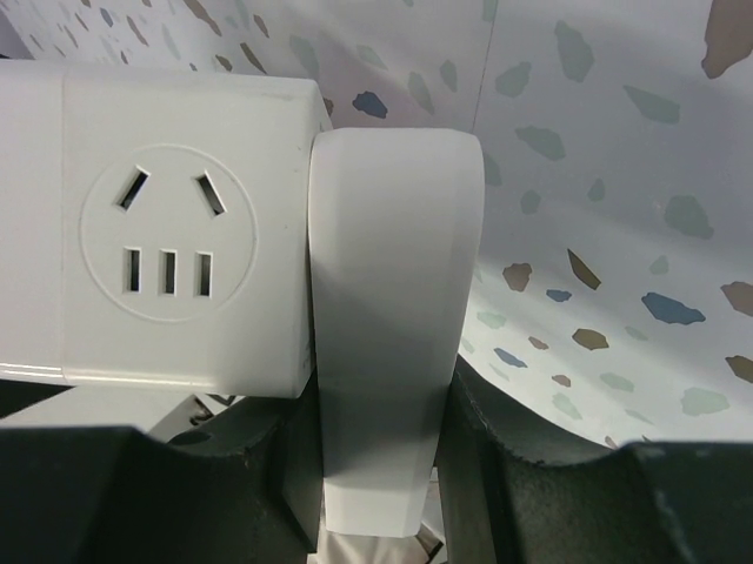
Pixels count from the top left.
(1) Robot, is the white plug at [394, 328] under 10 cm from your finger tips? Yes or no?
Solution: yes
